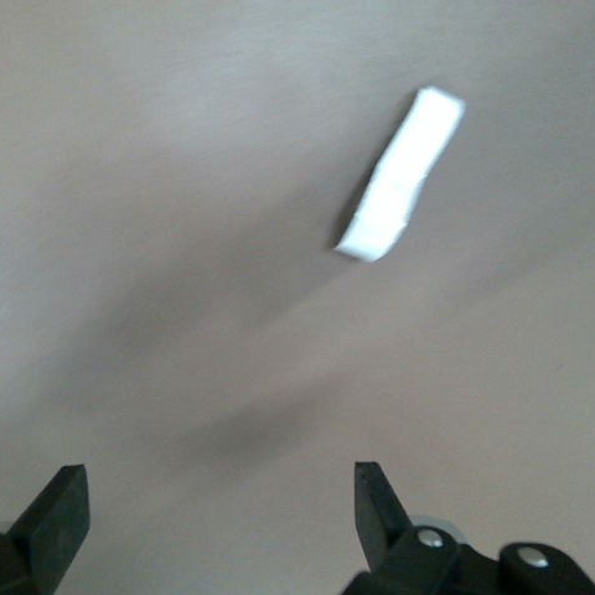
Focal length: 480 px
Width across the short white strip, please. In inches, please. approx. 0.9 inches
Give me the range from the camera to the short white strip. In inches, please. approx. 7.8 inches
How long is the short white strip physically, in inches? approx. 2.9 inches
